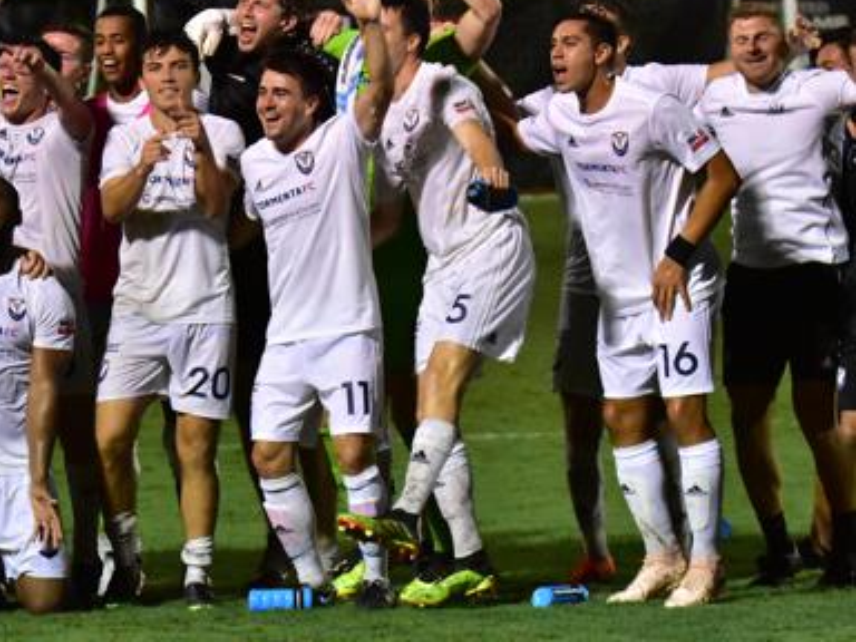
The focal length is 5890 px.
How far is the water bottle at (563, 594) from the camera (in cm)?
1970.9
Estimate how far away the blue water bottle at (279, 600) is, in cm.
1952.3
